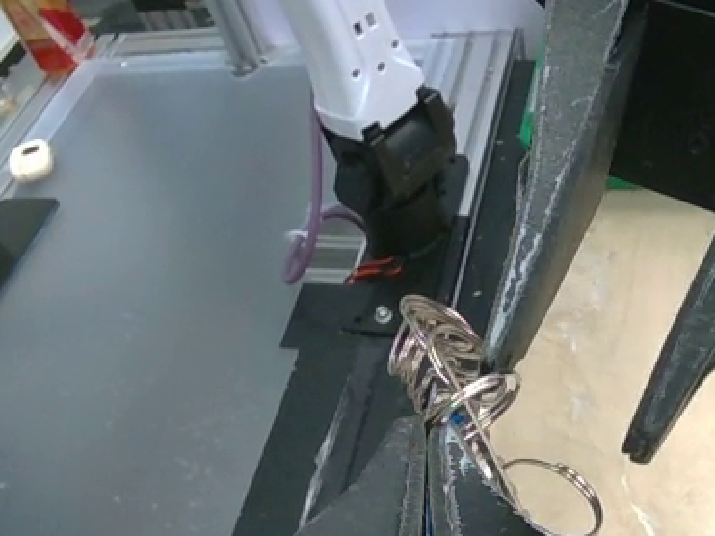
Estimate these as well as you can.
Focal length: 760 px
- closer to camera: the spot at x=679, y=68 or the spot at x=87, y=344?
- the spot at x=679, y=68
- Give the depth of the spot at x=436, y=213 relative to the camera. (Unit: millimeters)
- approximately 609 mm
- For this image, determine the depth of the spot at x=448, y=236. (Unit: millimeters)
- approximately 631 mm
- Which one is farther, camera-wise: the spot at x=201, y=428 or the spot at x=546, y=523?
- the spot at x=201, y=428
